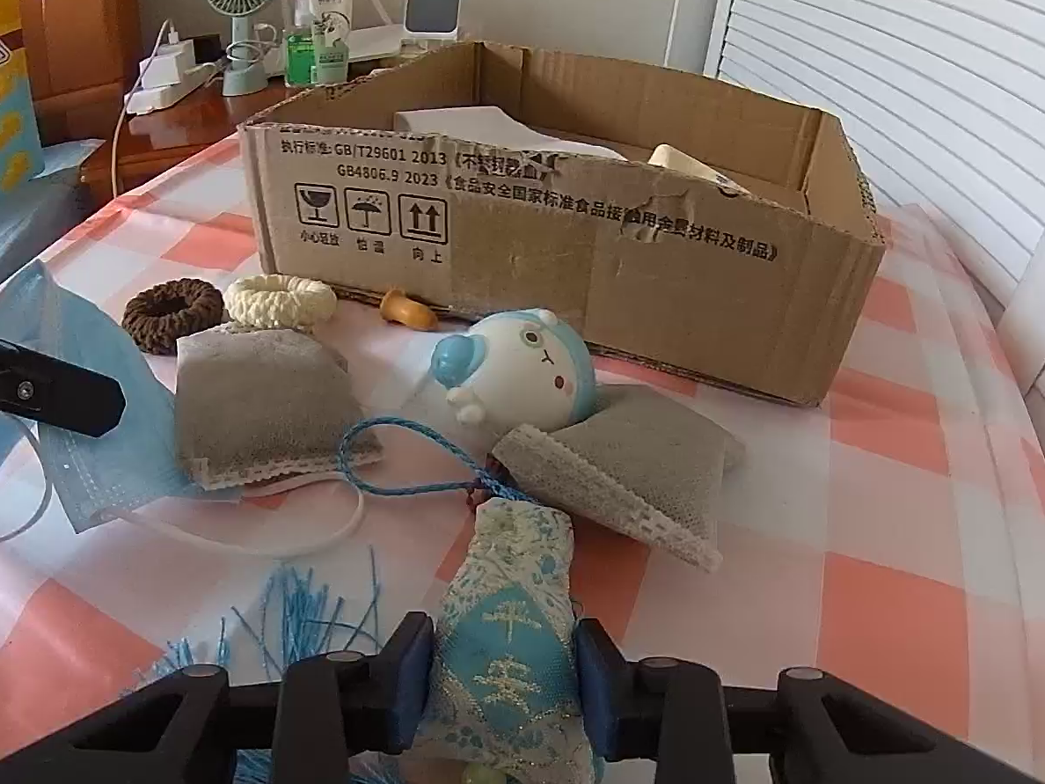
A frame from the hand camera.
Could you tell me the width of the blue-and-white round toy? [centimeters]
4.8 cm
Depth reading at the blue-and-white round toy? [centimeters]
18.6 cm
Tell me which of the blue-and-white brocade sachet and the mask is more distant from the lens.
the mask
